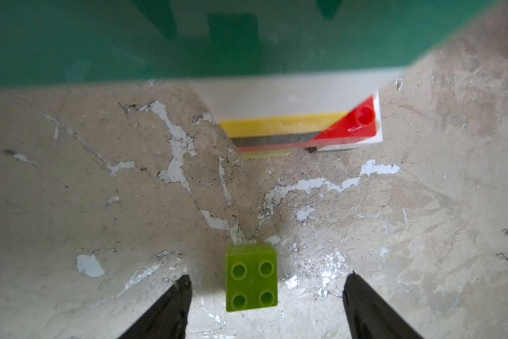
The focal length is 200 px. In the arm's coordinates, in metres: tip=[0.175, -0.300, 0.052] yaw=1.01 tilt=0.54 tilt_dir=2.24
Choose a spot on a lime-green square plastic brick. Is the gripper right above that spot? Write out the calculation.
Lime-green square plastic brick: pixel (251, 281)
Where the gripper would land: (264, 262)
Gap right in the picture ≈ -0.008 m
Gap up in the picture ≈ -0.011 m
Picture right, in the arm's axes = (cos(yaw), sin(yaw)) = (cos(1.01), sin(1.01)) = (0.532, 0.847)
Picture up, in the arm's axes = (-sin(yaw), cos(yaw)) = (-0.847, 0.532)
Move = gap right · picture right + gap up · picture up = -0.008 · (0.532, 0.847) + (-0.011) · (-0.847, 0.532) = (0.005, -0.013) m
Target = tip + move = (0.175, -0.300) + (0.005, -0.013) = (0.180, -0.313) m
Distance to move = √(0.005² + (-0.013)²) = 0.014 m
Lined up (within 0.02 m)? 0.014 < 0.02, so yes
